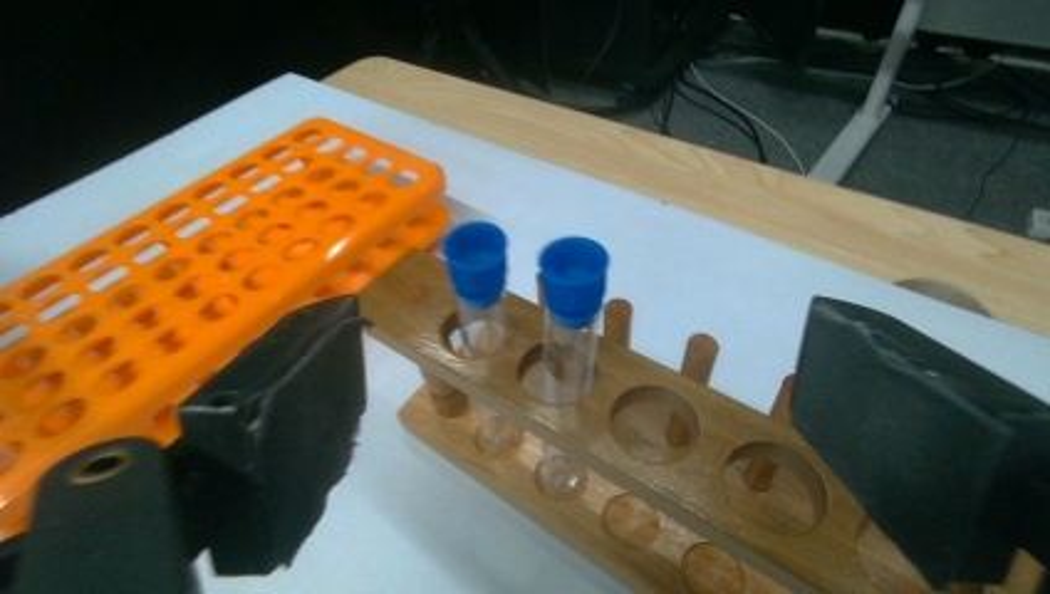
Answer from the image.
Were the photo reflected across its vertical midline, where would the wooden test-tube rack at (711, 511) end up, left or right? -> left
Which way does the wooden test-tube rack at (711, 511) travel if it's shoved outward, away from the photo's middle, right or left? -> right
